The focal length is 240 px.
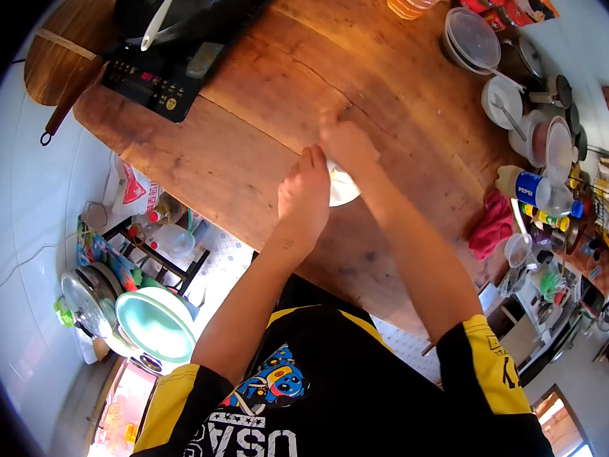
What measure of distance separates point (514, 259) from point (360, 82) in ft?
2.313

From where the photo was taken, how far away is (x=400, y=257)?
24.5 centimetres

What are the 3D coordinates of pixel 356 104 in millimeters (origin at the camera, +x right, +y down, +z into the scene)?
(92, -233, 388)

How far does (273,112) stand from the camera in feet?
1.294

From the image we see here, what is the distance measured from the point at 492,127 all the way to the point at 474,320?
18.64 inches

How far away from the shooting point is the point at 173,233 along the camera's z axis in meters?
0.906

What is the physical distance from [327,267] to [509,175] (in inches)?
19.28

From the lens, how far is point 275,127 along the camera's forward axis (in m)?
0.404

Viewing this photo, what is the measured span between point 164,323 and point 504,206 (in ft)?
4.278

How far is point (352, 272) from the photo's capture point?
0.523 meters

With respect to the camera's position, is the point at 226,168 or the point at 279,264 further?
the point at 226,168

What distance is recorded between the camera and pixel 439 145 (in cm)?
41.2

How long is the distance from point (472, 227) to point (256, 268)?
522 mm

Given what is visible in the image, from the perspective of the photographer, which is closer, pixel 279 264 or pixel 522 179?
pixel 279 264

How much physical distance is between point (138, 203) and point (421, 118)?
947 mm

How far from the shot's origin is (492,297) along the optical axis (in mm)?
573

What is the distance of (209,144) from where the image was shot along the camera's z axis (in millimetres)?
415

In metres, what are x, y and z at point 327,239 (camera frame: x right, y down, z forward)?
(0.049, 0.022, 0.491)

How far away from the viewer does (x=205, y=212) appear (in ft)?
1.515

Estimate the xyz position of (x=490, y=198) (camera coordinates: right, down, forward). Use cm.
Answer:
(45.8, -7.8, 44.4)

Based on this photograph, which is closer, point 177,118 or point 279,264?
point 279,264
